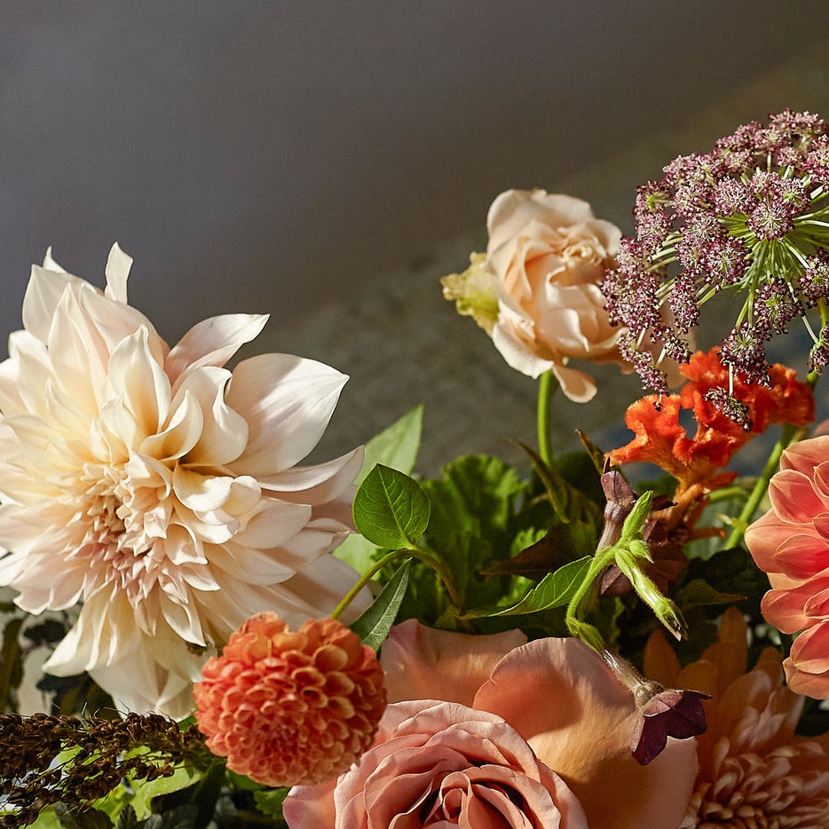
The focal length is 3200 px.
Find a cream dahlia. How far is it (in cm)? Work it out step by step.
Position in the image: (151, 485)
Edge pixels: (33, 272), (236, 627)
Span in pixels = sqrt((236 - 33)^2 + (627 - 272)^2) = 409 px
True span ≈ 11.1 cm
Distance from the camera = focal length * true span / span in pixels = 3200 * 11.1 / 409 = 86.8 cm
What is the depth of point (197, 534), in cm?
85.8
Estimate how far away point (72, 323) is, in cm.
86.8
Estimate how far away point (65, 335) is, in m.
0.87
